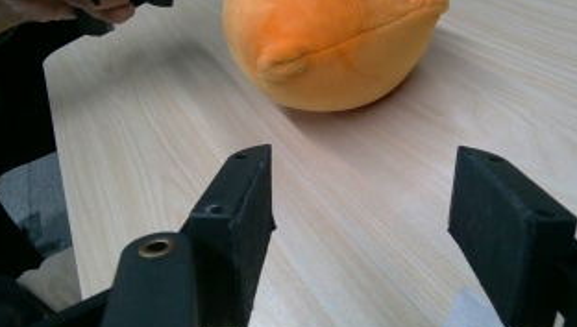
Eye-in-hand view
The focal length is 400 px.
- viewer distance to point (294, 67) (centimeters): 20.9
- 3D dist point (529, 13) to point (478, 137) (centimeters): 12.9
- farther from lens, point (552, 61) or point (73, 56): point (73, 56)
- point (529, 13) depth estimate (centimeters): 27.1
